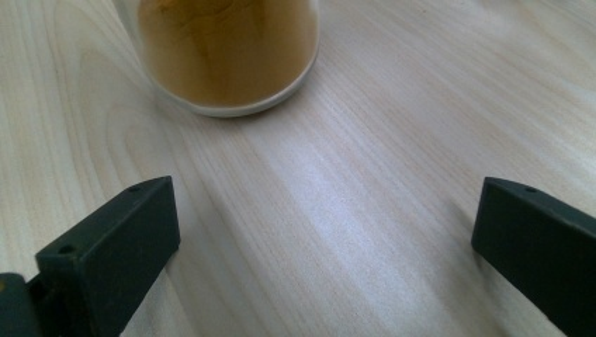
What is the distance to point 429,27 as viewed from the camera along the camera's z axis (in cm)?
15.9

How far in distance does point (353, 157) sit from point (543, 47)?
0.12 meters

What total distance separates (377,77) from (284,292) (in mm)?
106

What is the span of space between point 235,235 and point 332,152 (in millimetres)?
52

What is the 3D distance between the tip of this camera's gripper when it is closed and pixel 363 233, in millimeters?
24

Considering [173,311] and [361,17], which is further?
[361,17]

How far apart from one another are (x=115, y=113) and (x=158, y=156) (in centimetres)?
3.4

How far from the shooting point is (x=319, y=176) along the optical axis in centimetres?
12.5

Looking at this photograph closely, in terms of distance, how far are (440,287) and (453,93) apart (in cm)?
8.8

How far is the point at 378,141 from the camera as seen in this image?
132 mm

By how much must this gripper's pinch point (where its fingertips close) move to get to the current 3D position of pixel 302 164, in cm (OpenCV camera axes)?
(-0.7, -0.8, 1.5)

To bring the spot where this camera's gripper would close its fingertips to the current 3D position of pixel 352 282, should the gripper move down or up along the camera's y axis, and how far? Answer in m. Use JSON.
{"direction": "down", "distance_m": 0.033}

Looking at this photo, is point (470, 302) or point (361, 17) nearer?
point (470, 302)

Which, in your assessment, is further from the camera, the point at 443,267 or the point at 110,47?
the point at 110,47

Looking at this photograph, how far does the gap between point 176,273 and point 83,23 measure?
0.15 meters

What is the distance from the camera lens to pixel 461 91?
0.464ft

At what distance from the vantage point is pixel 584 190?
120 millimetres

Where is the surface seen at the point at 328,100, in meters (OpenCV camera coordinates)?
(0.014, -0.032, 0.143)

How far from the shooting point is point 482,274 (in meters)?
0.11

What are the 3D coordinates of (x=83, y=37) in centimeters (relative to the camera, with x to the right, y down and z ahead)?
(-11.5, -7.1, 16.3)

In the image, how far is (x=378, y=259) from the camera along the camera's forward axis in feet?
0.36

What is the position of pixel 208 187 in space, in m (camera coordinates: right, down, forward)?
(-0.036, 0.008, 0.123)

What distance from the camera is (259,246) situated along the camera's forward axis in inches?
4.40

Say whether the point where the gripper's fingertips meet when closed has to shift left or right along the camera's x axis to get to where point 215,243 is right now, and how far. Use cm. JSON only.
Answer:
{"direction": "left", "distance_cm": 3.9}

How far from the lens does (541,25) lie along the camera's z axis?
0.537 ft
